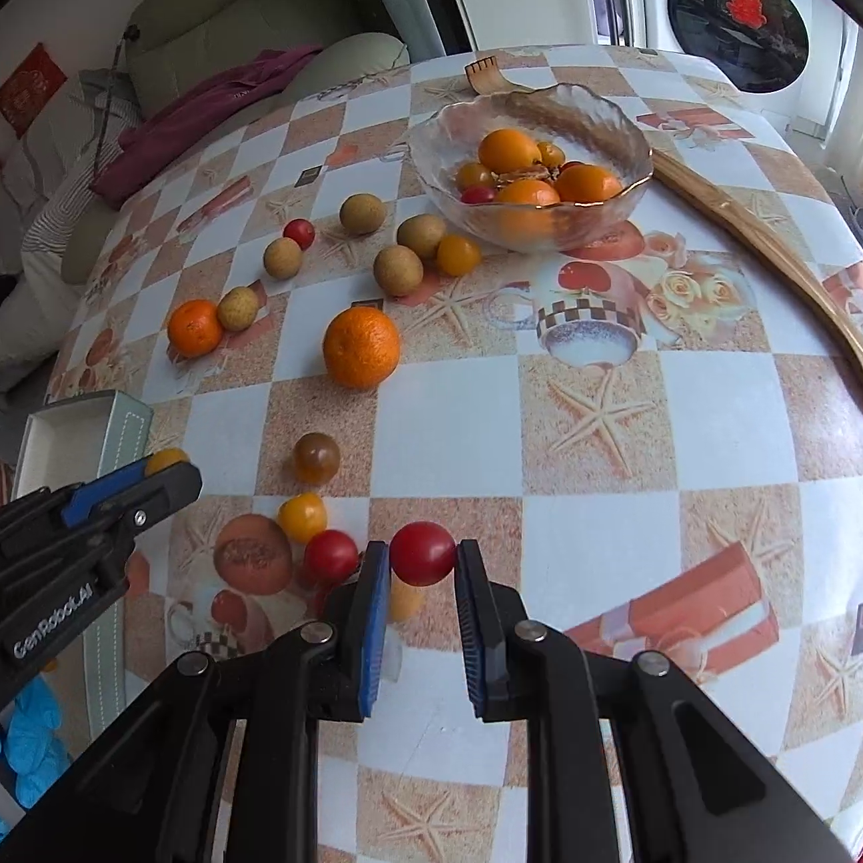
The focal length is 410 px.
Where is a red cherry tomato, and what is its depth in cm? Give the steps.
Pixel: (420, 548)
Edge pixels: (422, 521), (422, 586)
Apparent size = 586 - 521 = 65 px
True size: about 1.9 cm
Distance = focal length * true size / apparent size = 410 * 1.9 / 65 = 12.0 cm
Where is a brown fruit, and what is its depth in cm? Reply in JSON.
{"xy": [398, 268], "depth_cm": 18.4}
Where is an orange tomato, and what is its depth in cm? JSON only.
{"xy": [583, 181], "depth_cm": 15.3}
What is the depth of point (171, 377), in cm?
24.5
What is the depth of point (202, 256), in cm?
27.9
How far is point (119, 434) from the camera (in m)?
0.21
